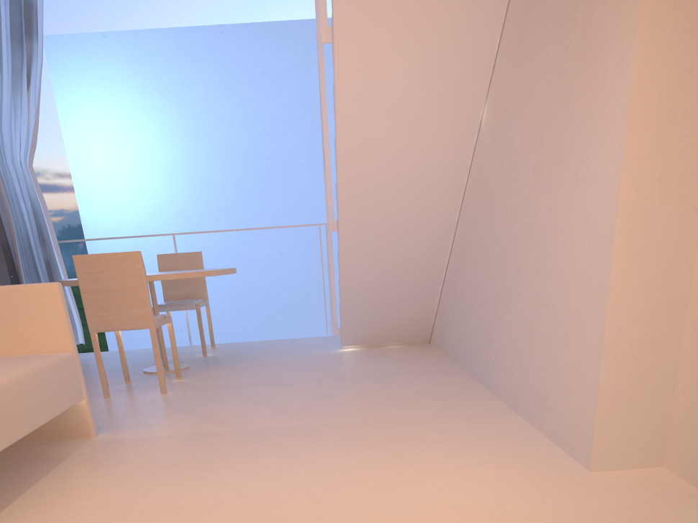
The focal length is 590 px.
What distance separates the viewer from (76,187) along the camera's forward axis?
8.84 m

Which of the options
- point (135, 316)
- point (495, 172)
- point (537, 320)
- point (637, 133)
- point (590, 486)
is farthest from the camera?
point (135, 316)

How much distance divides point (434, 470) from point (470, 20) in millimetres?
988

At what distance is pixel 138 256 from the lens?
1.80m

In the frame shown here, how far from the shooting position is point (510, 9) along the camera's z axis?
4.98ft

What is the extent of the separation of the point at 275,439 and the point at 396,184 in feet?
2.88

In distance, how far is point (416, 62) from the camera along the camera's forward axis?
63.0 inches

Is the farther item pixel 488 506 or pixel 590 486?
pixel 590 486

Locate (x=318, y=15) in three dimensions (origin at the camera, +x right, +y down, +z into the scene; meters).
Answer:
(-0.09, -0.64, 2.05)

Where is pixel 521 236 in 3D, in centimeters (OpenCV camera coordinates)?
(37, -5, 138)

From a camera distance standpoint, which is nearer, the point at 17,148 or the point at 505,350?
the point at 505,350

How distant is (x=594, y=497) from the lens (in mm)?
844

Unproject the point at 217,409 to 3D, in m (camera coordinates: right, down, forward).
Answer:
(-0.35, 0.37, 1.57)

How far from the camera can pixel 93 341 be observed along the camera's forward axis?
1.80 m

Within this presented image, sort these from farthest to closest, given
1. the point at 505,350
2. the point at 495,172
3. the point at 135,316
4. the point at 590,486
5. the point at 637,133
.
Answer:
the point at 135,316 → the point at 495,172 → the point at 505,350 → the point at 637,133 → the point at 590,486

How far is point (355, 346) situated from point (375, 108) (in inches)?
41.2

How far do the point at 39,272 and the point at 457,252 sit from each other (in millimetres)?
1850

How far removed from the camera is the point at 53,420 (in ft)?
4.41

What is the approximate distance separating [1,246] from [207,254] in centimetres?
631

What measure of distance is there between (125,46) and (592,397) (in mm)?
8918

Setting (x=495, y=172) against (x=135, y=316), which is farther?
(x=135, y=316)

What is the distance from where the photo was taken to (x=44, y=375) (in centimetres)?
118

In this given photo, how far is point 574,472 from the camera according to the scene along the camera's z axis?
3.14ft
